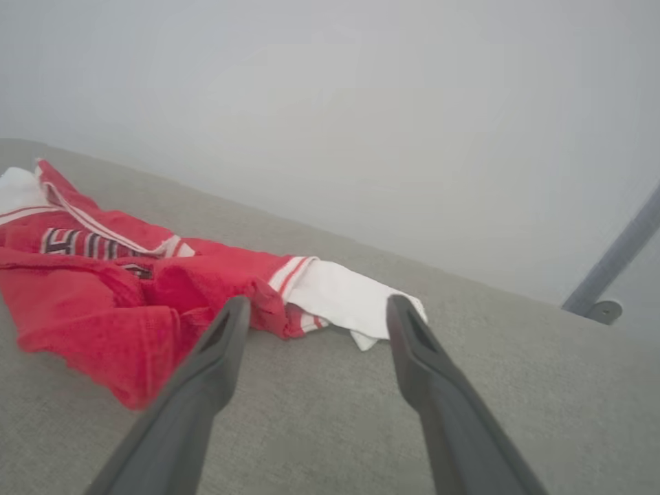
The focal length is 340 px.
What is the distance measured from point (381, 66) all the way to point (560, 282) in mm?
395

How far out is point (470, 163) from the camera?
0.449 meters

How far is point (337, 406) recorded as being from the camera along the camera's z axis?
0.770 ft

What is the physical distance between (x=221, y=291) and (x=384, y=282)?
0.588ft

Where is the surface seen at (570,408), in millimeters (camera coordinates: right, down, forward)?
(186, 124, 269)

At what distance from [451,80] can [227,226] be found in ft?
1.009

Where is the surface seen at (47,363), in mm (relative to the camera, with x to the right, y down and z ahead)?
(-200, 82, 226)

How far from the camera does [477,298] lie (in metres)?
0.345

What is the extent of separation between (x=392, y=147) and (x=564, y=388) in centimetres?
32.6

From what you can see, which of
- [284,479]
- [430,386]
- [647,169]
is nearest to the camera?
[430,386]

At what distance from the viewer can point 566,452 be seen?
241 millimetres

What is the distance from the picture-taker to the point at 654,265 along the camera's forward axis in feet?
1.653

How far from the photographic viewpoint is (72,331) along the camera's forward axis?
0.175 metres

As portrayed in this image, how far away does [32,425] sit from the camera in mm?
197

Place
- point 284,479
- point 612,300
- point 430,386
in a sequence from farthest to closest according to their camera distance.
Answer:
point 612,300
point 284,479
point 430,386

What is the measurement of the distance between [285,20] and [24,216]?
35.7 cm

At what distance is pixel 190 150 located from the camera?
0.557m

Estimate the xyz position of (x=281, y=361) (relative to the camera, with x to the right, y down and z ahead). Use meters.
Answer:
(-0.036, 0.085, 0.252)

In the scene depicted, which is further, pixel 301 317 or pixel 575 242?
pixel 575 242

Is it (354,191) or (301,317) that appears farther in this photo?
(354,191)

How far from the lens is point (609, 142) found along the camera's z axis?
0.392 m

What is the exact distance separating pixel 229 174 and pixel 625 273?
0.637m

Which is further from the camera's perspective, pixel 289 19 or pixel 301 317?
pixel 289 19
